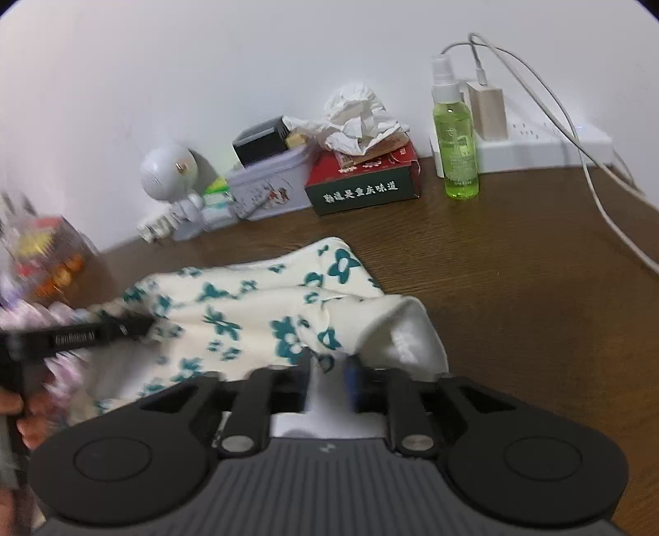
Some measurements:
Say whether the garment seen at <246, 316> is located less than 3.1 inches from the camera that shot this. no
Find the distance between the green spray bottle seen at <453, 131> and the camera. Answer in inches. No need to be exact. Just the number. 8
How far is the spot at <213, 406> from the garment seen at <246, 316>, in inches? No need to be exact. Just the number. 5
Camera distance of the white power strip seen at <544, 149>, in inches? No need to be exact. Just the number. 9
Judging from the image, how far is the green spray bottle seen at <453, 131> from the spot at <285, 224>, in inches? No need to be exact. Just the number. 7
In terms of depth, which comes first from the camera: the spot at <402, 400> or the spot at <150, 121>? spot at <402, 400>
